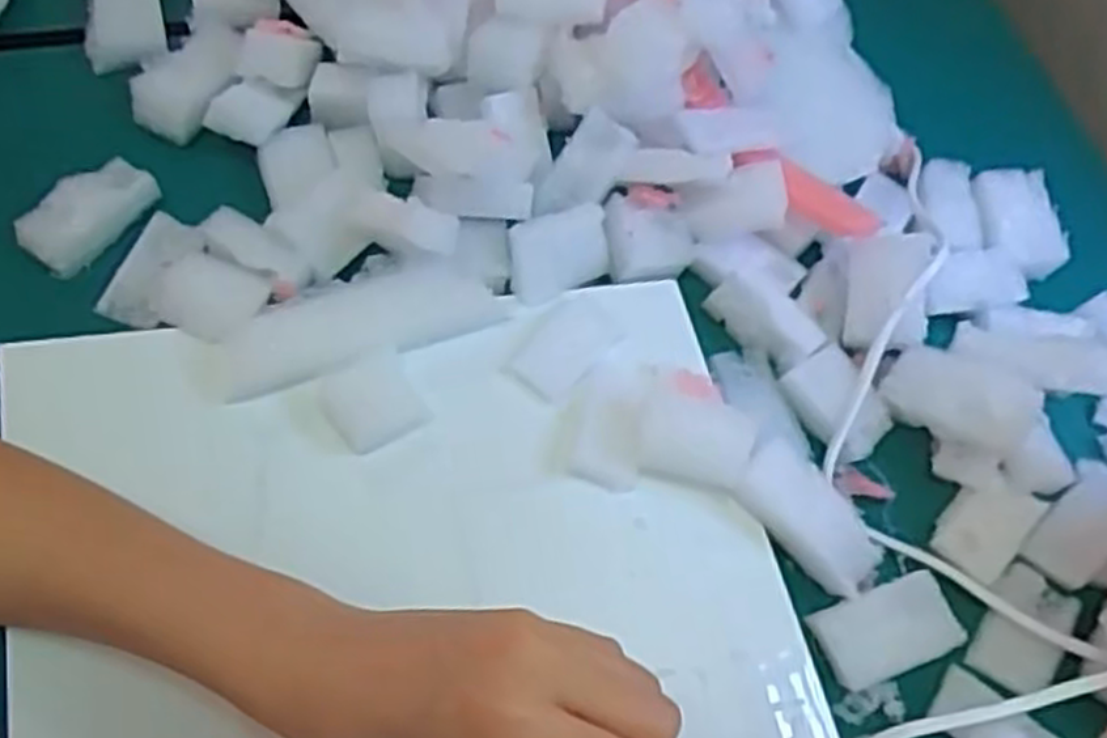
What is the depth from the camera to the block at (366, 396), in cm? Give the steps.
Opposite edges: (326, 418), (408, 375)
Actual size across the line of sight ≈ 3.8 cm
Size in pixels = √((408 - 326)² + (418 - 375)²) = 93 px
Focal length ≈ 1020 px
Depth = focal length · actual size / size in pixels = 1020 · 3.8 / 93 = 41.7 cm
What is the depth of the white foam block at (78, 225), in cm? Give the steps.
Opposite edges: (35, 260), (137, 167)
Actual size across the line of sight ≈ 6.1 cm
Size in pixels = √((137 - 35)² + (260 - 167)²) = 138 px
Depth = focal length · actual size / size in pixels = 1020 · 6.1 / 138 = 45.1 cm
